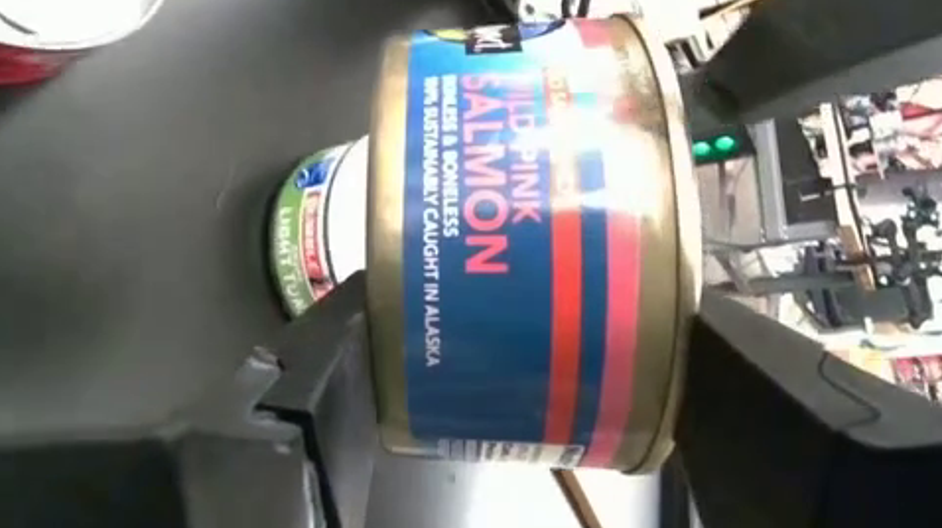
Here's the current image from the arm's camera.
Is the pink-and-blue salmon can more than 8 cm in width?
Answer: No
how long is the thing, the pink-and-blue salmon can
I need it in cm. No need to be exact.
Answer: About 7 cm, I think.
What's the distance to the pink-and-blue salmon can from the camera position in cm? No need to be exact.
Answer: 9 cm, roughly.
